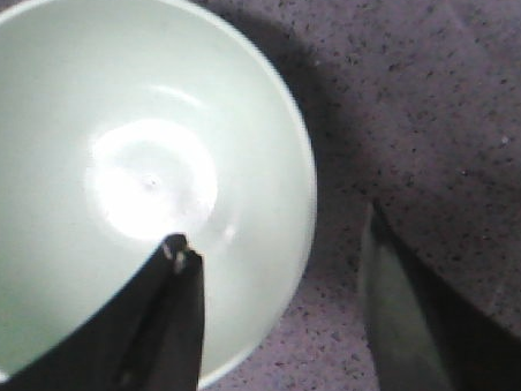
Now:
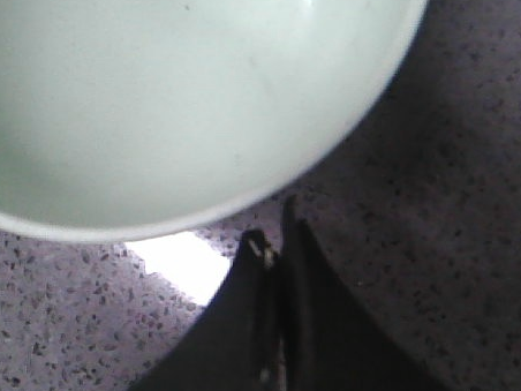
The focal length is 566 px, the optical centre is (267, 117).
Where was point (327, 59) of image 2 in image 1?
[259, 226]
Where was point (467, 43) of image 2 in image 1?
[356, 185]
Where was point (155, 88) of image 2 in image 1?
[137, 252]
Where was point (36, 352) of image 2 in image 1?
out of view
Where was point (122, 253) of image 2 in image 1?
hidden
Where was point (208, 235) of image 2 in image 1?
hidden
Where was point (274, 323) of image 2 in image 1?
on the gripper
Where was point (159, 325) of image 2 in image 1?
out of view
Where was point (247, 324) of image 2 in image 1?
on the gripper
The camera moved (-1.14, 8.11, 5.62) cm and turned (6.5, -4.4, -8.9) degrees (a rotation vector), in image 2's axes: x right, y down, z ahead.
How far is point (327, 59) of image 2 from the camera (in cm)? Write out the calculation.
In image 1: (259, 226)
Lens distortion: small
Without the rotation = (259, 226) rotated by (-6.5, 4.4, 8.9) degrees = (280, 295)
Disparity in y = 295 - 59 = 236 px
Pixels from centre = 295 - 117 = 178 px
Depth = (focal length * move down - pixels from centre * move ahead) / disparity = (566 * 8.11 - 178 * 5.62) / 236 = (4590.26 - 1000.36) / 236 = 3589.9 / 236 = 15.2 cm
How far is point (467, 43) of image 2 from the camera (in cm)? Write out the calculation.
In image 1: (356, 185)
Lens distortion: small
Without the rotation = (356, 185) rotated by (-6.5, 4.4, 8.9) degrees = (386, 270)
Disparity in y = 270 - 43 = 227 px
Pixels from centre = 270 - 117 = 153 px
Depth = (focal length * move down - pixels from centre * move ahead) / disparity = (566 * 8.11 - 153 * 5.62) / 227 = (4590.26 - 859.86) / 227 = 3730.4 / 227 = 16.4 cm
